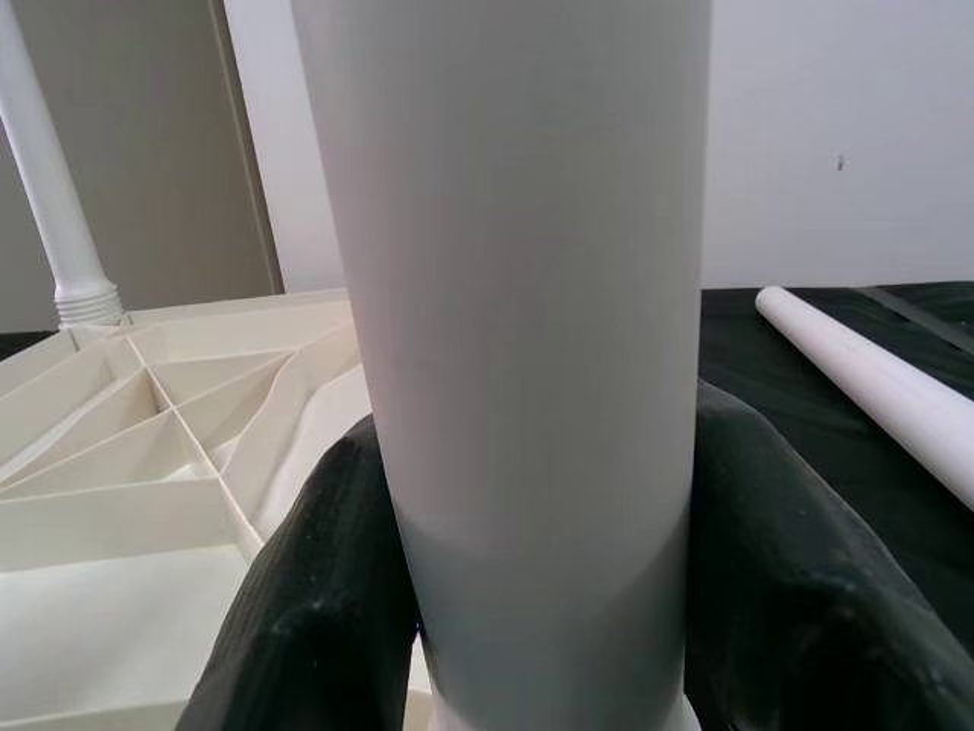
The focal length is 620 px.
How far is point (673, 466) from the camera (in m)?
0.06
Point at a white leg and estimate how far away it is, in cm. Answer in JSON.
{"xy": [572, 364], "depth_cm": 5.4}
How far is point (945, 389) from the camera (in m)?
0.27
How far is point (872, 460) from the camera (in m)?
0.28
